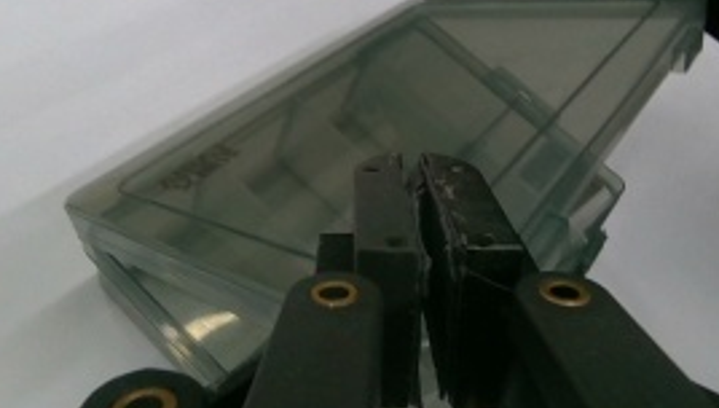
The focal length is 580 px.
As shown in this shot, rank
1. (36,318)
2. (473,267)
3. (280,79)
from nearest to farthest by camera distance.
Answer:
(473,267) → (36,318) → (280,79)

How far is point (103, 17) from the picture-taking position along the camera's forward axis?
28.3 centimetres

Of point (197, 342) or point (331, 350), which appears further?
point (197, 342)

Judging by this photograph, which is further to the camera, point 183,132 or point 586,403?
point 183,132

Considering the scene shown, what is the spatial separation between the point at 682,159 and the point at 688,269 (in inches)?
3.39

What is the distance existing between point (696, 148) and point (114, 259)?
35.4cm

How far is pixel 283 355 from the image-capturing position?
2.49 inches

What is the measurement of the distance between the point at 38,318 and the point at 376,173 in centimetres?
15.4

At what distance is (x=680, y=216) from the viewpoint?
1.109 feet

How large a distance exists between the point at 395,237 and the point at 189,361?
0.473 ft

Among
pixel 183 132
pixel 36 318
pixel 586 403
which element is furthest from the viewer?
pixel 183 132

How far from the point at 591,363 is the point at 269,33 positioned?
0.930 ft

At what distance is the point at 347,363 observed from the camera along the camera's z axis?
0.063 m

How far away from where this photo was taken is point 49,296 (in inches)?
8.08

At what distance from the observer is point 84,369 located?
0.196m

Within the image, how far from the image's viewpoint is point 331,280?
77 millimetres

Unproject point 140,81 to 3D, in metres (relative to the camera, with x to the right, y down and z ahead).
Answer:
(-0.102, -0.057, 0.269)

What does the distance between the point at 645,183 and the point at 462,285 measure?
1.004 ft

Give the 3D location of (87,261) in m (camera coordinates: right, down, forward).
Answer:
(-0.102, 0.022, 0.216)

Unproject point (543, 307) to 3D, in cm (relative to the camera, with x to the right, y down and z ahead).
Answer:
(2.2, 1.2, 7.1)

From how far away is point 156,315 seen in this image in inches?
8.27

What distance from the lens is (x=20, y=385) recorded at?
188 millimetres
